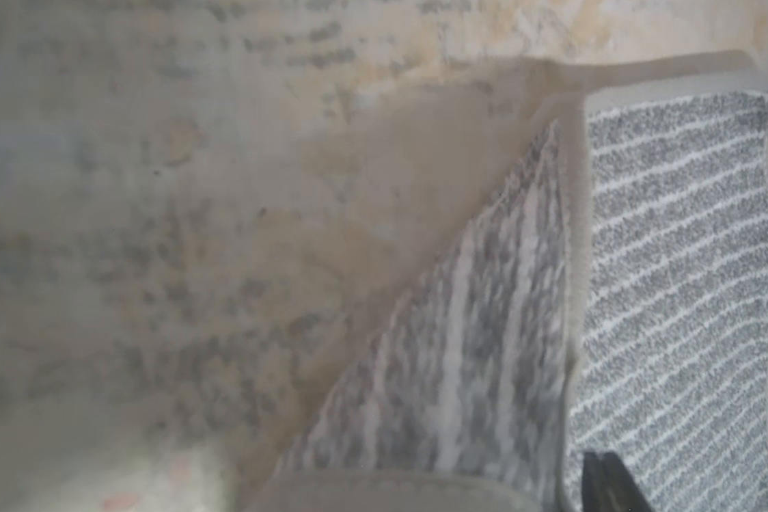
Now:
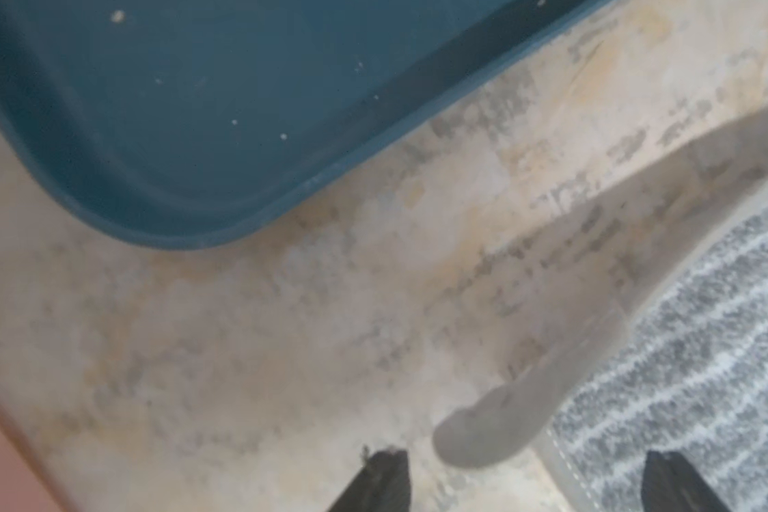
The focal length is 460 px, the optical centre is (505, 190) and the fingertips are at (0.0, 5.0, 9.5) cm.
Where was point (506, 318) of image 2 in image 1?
[168, 79]
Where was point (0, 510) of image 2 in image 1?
out of view
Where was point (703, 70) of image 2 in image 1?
out of view
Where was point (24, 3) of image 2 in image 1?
out of view
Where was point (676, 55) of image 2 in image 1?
out of view
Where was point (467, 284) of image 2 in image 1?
[125, 6]
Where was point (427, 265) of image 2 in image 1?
out of view
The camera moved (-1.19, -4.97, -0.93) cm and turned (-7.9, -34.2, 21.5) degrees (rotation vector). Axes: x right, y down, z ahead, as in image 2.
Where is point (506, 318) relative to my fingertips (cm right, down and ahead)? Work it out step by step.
In image 1: (168, 79)
Lens distortion: small
Corrected for the turn = (168, 79) rotated by (7.9, 34.2, -21.5) degrees = (457, 103)
Shift in y = 103 - 318 = -215 px
Pixels from centre = 103 - 190 = -87 px
Depth = (focal length × move down - pixels from centre × move ahead) / shift = (460 × (-4.97) - (-87) × (-0.93)) / (-215) = (-2286.2 - 80.91) / (-215) = -2367.11 / (-215) = 11.0 cm
Right of the camera ≈ 0.0 cm
Down from the camera ≈ 2.9 cm
Offset = (right, down, depth) - fingertips = (0.0, 2.9, 11.0) - (0.0, 5.0, 9.5) = (0.0, -2.1, 1.5) cm
Between the fingers? no
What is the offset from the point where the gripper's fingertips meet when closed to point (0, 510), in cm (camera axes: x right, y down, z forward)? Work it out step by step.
In image 1: out of view, so can't triangulate
Depth by eye ≈ 11.3 cm
Right of the camera ≈ -12.5 cm
Down from the camera ≈ 7.4 cm
Offset = (right, down, depth) - fingertips = (-12.5, 7.4, 11.3) - (0.0, 5.0, 9.5) = (-12.5, 2.4, 1.8) cm
Between the fingers? no
